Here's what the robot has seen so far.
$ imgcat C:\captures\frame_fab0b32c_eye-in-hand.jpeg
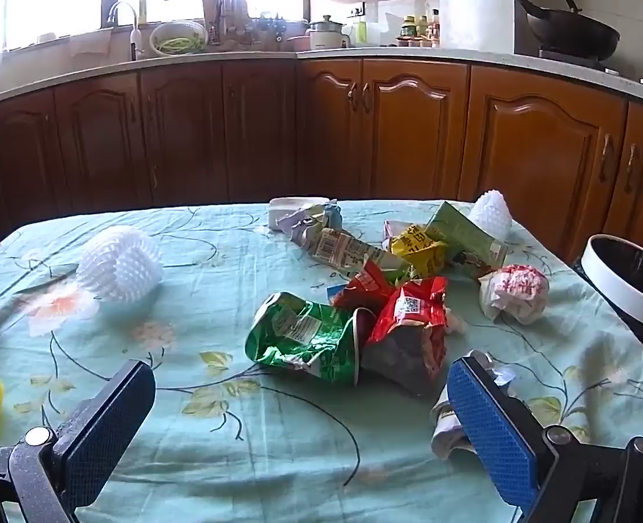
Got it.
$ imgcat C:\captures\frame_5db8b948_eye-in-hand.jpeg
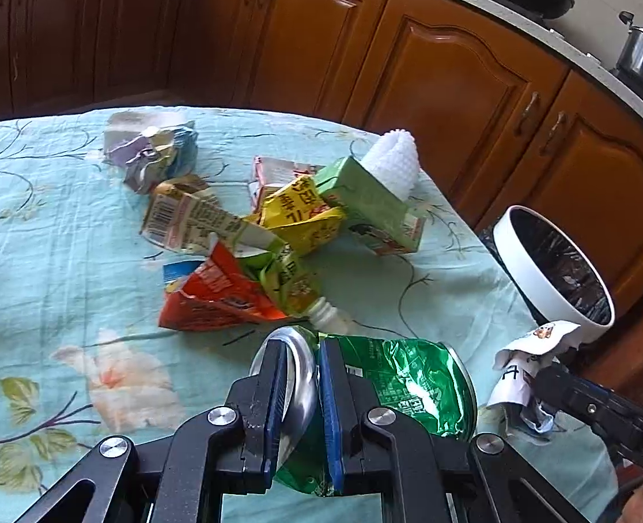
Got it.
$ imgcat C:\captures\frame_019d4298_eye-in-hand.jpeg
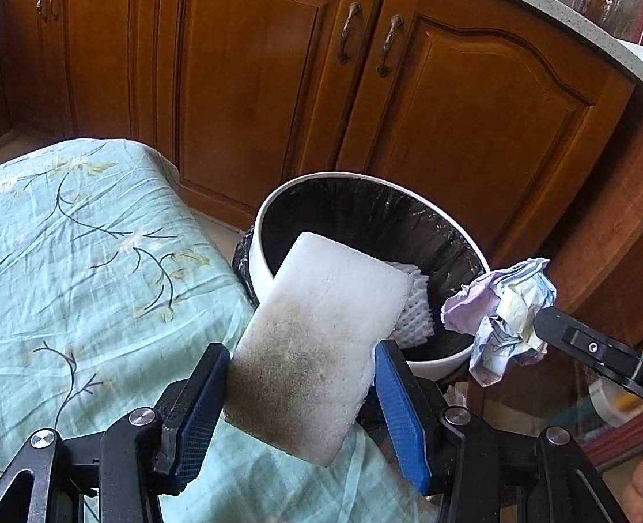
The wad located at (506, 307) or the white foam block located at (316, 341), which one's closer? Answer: The white foam block.
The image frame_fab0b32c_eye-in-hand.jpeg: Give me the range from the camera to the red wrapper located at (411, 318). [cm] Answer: ~20.7 centimeters.
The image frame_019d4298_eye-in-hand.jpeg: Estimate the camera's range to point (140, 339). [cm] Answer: ~19.8 centimeters.
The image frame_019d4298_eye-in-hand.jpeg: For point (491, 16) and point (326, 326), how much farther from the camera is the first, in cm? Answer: ~28.3 centimeters.
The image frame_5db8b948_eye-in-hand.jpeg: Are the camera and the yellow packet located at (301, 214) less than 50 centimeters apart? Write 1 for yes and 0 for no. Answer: 1
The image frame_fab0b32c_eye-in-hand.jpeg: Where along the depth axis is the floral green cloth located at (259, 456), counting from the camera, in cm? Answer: ~17.5 centimeters.
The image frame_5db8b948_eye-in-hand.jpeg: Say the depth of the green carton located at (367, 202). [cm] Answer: ~24.7 centimeters.
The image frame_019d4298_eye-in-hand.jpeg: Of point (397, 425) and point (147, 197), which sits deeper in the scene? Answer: Point (147, 197).
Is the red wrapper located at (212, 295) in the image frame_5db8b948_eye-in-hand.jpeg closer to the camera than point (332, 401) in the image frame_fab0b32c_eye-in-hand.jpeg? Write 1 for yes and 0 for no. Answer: 1
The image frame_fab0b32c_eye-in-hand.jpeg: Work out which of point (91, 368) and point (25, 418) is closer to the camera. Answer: Point (25, 418).
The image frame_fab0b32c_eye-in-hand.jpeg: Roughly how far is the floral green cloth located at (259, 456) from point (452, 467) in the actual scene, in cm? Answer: ~11.2 centimeters.
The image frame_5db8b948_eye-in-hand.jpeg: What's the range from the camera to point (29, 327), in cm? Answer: ~15.1 centimeters.
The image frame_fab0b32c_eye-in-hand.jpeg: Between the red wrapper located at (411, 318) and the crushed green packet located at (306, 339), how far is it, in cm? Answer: ~7.0 centimeters.
